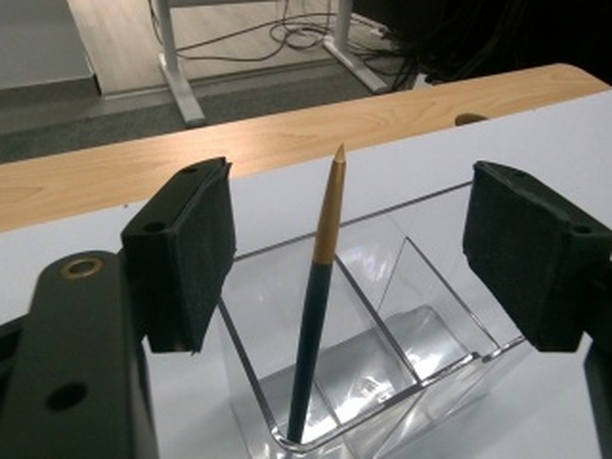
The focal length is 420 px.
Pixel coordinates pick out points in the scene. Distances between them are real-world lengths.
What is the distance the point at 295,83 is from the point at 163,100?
51.3cm

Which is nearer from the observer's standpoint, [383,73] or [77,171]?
[77,171]

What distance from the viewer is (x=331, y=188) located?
134 millimetres

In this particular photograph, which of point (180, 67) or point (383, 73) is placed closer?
point (180, 67)

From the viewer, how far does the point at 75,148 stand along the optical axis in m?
1.30

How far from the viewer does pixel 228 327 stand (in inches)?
4.69

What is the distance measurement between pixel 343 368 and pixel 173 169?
8.69 inches

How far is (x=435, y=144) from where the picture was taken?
1.194 ft

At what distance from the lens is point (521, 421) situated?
20.5 cm

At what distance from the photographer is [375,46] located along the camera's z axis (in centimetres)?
195.1

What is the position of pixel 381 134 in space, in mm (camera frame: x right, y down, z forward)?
(74, -93, 404)

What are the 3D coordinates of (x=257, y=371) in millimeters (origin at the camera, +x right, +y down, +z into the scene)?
(-24, 71, 207)

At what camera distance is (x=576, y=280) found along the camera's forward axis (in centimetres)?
8.1

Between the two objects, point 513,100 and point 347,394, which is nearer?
point 347,394

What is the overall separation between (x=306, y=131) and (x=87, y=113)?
4.220 ft

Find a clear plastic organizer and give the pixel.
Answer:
[429, 331]

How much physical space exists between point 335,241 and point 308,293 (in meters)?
0.02

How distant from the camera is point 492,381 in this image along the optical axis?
0.18 meters
